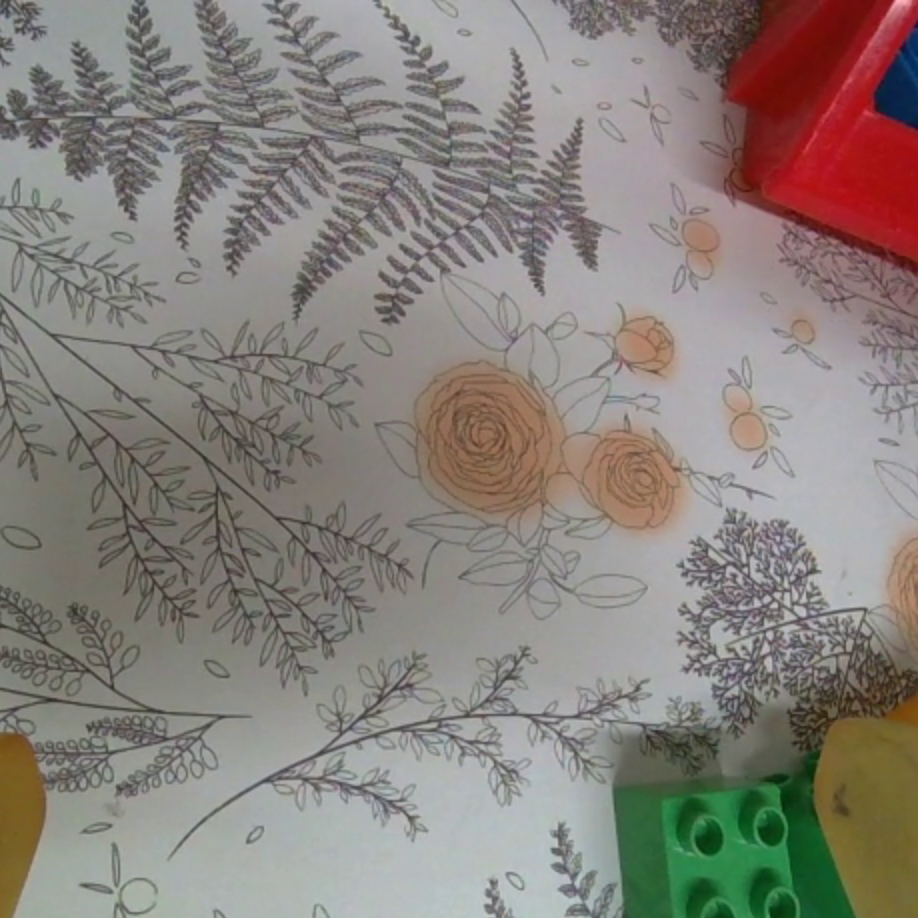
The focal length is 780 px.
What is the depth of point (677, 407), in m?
0.215
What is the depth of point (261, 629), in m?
0.167
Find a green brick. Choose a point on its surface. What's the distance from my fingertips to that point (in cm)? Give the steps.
Where the fingertips would meet: pixel (427, 766), depth: about 9.4 cm
Green brick: pixel (711, 895), depth: about 16.0 cm
Ahead = object depth - fingertip depth = 16.0 - 9.4 = 6.6 cm
Right of the fingertips: about 6.0 cm
Down from the fingertips: about 5.1 cm
Total distance = sqrt(ahead^2 + right^2 + down^2) = sqrt(6.6^2 + 6.0^2 + 5.1^2) = 10.3 cm
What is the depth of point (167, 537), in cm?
16.5
